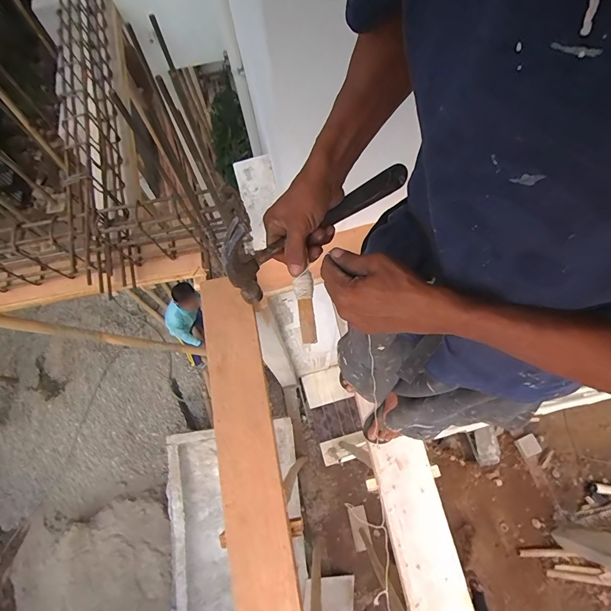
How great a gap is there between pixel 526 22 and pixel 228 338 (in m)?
1.155

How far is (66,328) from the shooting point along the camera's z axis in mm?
1969

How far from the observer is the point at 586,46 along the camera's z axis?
15.4cm

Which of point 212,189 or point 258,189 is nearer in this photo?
point 212,189

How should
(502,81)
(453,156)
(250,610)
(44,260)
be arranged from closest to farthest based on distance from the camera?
(502,81), (453,156), (250,610), (44,260)

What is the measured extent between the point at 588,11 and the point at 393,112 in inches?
10.57

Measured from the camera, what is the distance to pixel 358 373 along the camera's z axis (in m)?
0.809

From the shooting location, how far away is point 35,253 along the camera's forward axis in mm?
1276

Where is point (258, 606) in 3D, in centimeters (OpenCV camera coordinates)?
(-13.0, 83.2, 96.7)

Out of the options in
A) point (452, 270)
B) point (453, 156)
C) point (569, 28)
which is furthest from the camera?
point (452, 270)

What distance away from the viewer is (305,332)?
1.361 feet

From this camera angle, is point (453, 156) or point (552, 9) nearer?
point (552, 9)

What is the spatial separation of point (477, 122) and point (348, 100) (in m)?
0.199

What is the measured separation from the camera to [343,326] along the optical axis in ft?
4.510

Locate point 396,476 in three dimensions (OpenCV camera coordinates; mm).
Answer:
(301, 567, 1159)

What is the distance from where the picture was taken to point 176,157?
1.009m

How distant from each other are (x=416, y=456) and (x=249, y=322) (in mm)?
734

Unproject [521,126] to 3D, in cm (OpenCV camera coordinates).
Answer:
(12.0, -9.9, 19.4)

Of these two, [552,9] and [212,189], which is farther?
[212,189]

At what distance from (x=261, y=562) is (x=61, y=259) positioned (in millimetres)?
1264

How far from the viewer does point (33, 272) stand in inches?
53.13

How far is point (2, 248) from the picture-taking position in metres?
1.274

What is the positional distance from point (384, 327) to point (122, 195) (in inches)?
59.49
